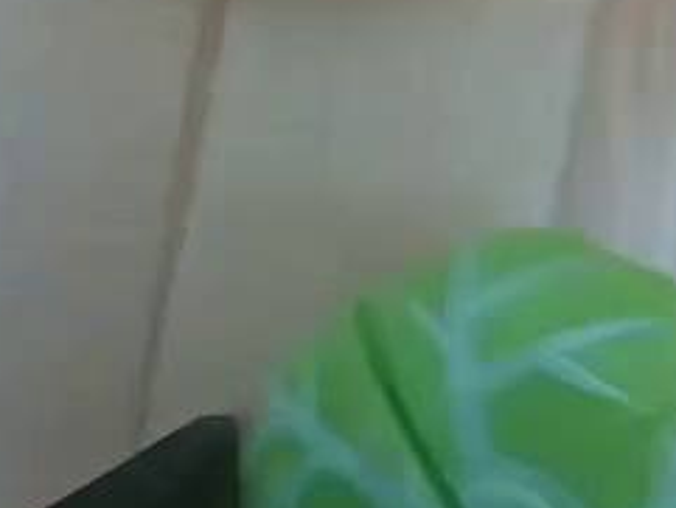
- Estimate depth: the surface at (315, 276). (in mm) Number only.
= 113
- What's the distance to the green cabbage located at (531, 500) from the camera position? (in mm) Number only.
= 71
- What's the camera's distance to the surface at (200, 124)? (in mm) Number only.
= 115
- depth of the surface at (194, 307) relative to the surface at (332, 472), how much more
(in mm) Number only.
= 34
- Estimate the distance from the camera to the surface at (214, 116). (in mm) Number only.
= 115
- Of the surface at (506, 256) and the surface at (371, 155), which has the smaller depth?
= surface at (506, 256)
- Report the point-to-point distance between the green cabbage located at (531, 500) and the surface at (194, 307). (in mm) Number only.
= 55
